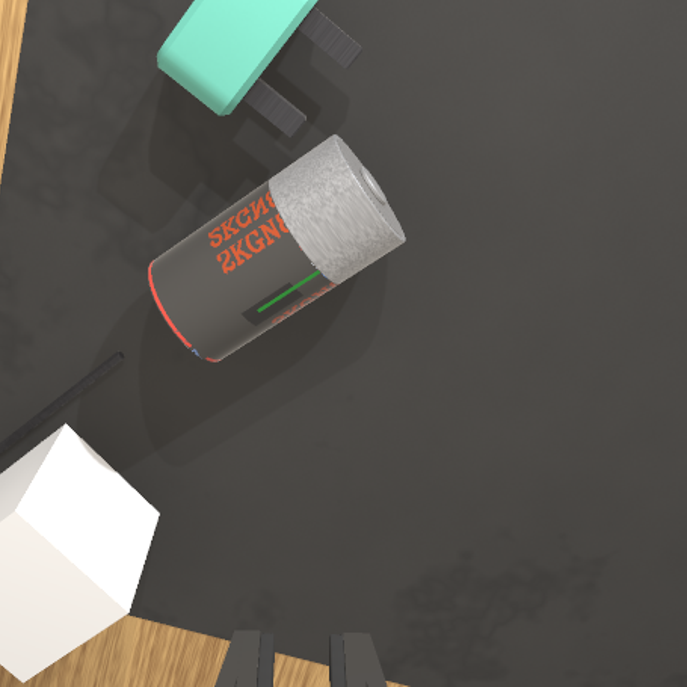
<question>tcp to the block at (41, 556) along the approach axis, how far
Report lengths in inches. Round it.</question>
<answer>4 inches</answer>
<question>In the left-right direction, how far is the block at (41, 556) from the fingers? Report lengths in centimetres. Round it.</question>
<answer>left by 7 centimetres</answer>
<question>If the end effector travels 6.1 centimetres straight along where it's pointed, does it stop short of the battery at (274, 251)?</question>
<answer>yes</answer>
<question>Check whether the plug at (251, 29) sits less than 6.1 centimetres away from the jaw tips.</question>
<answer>no</answer>
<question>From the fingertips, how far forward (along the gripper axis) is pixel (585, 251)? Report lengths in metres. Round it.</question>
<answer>0.14 metres</answer>
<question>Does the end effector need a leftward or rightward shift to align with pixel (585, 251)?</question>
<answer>right</answer>
